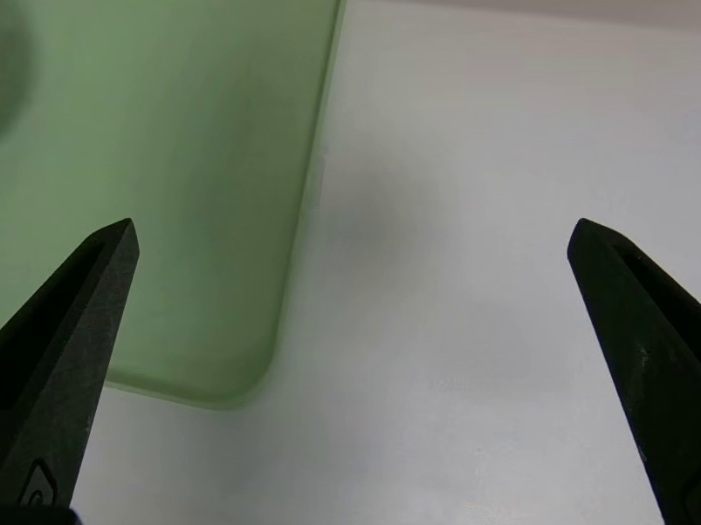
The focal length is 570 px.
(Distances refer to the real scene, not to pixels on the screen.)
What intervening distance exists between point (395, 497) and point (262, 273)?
0.13 meters

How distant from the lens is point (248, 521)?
0.27 meters

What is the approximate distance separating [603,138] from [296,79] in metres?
0.16

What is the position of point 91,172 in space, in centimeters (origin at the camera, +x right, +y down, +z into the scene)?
(-14.2, -4.9, 29.8)

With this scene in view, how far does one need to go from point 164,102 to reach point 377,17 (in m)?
0.12

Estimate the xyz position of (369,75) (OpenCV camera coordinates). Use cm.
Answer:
(0.9, -9.9, 30.0)

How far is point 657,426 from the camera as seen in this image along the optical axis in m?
0.09

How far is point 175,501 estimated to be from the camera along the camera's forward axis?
0.28 m

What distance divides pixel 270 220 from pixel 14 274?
14.3 centimetres

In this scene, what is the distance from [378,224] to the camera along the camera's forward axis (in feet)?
0.95

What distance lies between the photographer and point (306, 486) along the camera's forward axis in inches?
10.83

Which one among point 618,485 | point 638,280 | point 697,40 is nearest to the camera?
point 638,280

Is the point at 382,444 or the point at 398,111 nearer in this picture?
the point at 382,444

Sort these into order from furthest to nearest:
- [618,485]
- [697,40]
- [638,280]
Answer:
[697,40]
[618,485]
[638,280]

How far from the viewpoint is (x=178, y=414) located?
28.1 centimetres

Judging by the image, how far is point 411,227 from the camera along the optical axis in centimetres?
29.0

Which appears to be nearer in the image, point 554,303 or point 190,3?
point 554,303

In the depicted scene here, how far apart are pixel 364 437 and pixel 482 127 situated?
166 millimetres

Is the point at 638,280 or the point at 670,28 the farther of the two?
the point at 670,28

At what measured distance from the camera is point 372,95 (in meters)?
0.30

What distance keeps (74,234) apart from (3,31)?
0.427ft

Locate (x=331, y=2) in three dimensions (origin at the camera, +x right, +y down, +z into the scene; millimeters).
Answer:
(-11, -141, 306)

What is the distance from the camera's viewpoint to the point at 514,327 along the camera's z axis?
11.11 inches
